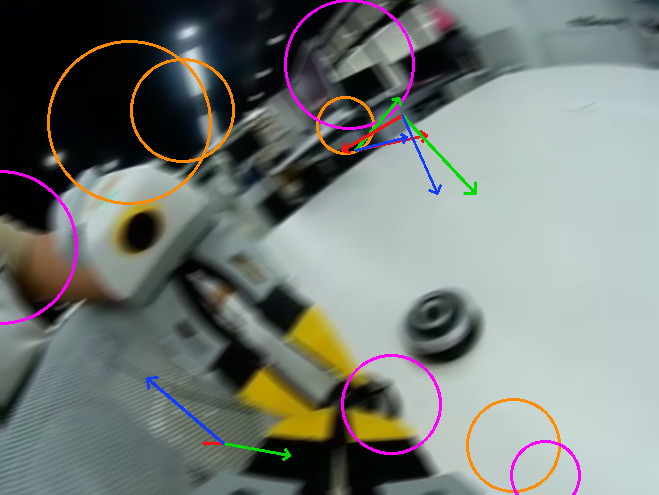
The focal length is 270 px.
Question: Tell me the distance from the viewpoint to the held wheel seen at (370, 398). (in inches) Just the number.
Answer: 4.9

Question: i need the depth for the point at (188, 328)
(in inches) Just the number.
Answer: 5.5

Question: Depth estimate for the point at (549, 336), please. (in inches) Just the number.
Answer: 4.0

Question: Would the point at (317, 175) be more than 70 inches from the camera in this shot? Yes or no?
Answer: Yes.

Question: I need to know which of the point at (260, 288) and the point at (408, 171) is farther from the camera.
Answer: point at (408, 171)

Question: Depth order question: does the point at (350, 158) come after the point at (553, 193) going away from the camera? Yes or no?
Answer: Yes.

